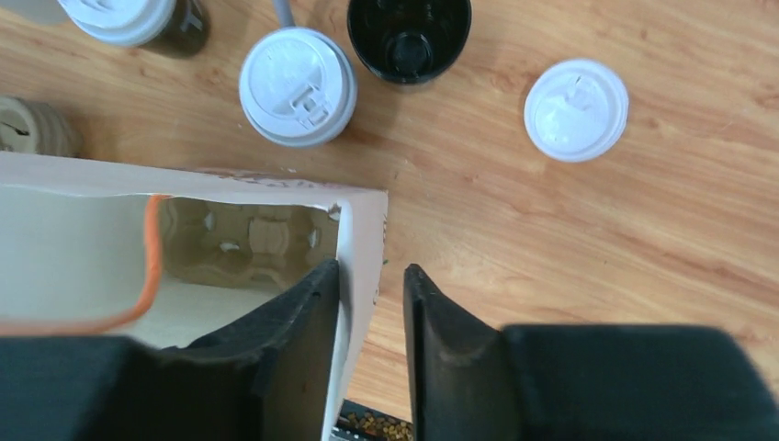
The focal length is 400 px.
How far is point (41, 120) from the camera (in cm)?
34.6
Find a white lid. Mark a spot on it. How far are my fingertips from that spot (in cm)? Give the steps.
Where the fingertips would meet: at (369, 266), depth ≈ 14.9 cm
White lid: at (577, 96), depth ≈ 37.0 cm
Ahead = object depth − fingertip depth = 37.0 − 14.9 = 22.1 cm
Right of the fingertips ≈ 18.7 cm
Down from the fingertips ≈ -13.3 cm
Distance = √(ahead² + right² + down²) = √(22.1² + 18.7² + (-13.3)²) = 31.9 cm
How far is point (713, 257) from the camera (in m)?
0.382
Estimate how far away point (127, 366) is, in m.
0.034
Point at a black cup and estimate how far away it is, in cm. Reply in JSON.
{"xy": [407, 32], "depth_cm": 36.6}
